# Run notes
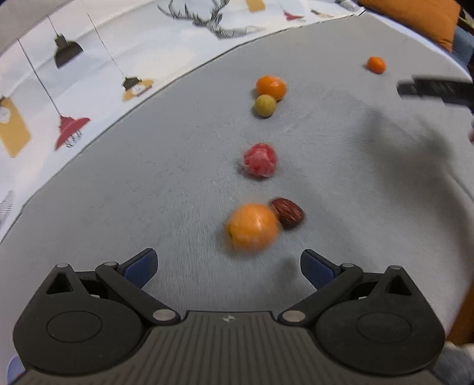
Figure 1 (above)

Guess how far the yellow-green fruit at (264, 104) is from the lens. 23.6 cm
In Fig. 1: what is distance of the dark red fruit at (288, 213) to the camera 16.3 cm
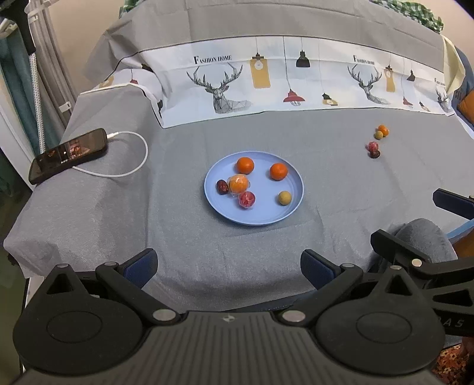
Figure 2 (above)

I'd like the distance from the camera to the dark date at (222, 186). 44.3 cm
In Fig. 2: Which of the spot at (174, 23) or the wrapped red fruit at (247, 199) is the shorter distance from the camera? the wrapped red fruit at (247, 199)
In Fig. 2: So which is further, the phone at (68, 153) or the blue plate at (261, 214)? the blue plate
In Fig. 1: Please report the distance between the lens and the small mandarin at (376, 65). 27.8 cm
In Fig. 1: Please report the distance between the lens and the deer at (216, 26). 38.2 cm
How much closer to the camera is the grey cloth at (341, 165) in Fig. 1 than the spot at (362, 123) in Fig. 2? 41.4 cm
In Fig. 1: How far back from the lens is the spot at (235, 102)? 26.2 cm
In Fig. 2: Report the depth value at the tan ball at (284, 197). 41.7 cm
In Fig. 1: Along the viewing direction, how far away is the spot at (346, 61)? 30.0 cm
